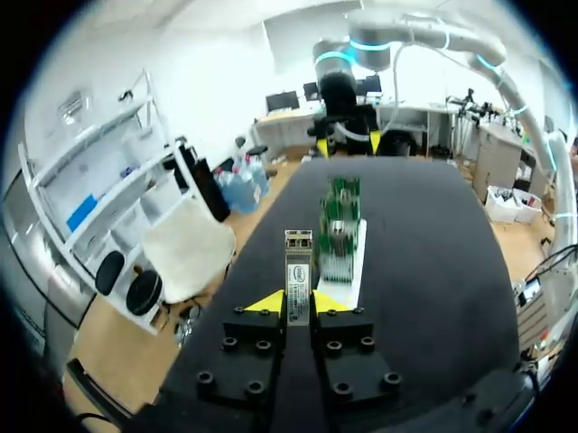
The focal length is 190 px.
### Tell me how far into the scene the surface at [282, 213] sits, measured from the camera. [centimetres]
The camera sees the surface at [282, 213] at a depth of 56.7 cm.

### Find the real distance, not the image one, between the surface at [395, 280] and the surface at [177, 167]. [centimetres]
The segment joining the surface at [395, 280] and the surface at [177, 167] has a length of 182.9 cm.

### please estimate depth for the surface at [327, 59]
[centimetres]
The z-distance from the camera to the surface at [327, 59] is 31.9 cm.

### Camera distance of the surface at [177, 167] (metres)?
The depth of the surface at [177, 167] is 1.454 m.

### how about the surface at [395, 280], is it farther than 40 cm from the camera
no

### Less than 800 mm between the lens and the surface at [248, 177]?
no

